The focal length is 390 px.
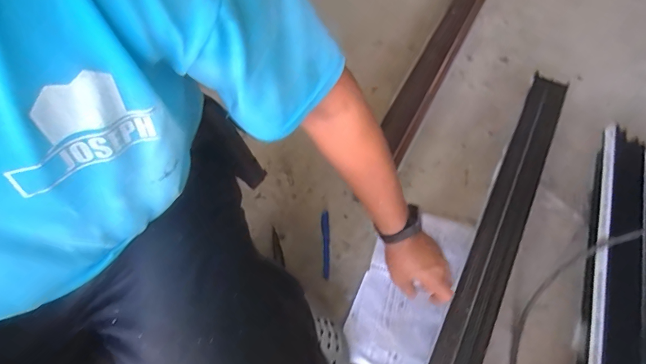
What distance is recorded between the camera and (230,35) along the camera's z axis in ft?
0.814

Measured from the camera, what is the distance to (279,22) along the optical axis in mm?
287

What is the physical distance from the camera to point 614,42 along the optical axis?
1133mm

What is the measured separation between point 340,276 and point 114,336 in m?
0.486

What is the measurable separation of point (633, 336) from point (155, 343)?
0.787m

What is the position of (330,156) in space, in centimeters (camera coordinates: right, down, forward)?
(0.9, -3.1, 47.6)

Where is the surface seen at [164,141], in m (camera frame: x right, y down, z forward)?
(-0.118, -0.030, 0.290)

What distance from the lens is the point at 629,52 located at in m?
1.099

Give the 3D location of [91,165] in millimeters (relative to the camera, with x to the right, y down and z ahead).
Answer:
(-158, -11, 265)

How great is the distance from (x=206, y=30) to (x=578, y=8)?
135.4 cm

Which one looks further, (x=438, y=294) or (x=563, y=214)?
(x=563, y=214)

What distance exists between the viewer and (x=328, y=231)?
0.823m

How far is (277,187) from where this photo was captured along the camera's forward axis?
86.4 cm

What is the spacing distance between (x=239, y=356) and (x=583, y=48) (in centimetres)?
132.0

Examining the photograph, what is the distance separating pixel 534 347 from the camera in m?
0.740

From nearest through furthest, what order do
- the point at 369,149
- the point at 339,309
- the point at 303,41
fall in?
the point at 303,41
the point at 369,149
the point at 339,309

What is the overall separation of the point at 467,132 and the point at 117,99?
2.755ft

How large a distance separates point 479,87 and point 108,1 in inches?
37.93

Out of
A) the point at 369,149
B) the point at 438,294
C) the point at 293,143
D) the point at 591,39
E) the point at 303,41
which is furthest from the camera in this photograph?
the point at 591,39

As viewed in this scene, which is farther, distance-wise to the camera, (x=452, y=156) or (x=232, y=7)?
(x=452, y=156)

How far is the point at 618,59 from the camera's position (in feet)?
3.636

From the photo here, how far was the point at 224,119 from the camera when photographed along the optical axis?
1.747 ft

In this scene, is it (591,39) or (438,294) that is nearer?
(438,294)
